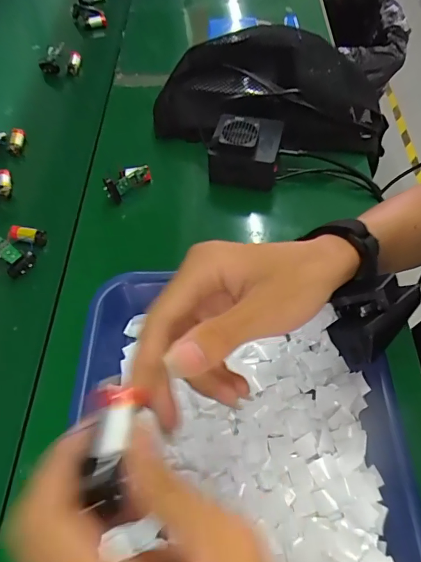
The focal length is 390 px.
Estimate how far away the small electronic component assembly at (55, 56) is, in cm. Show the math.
Endpoints: (39, 62), (82, 62)
Actual span ≈ 6.4 cm
Span in the image = 82 - 39 = 43 px
Distance from the camera = focal length · actual span / span in the image = 390 · 6.4 / 43 = 58.0 cm
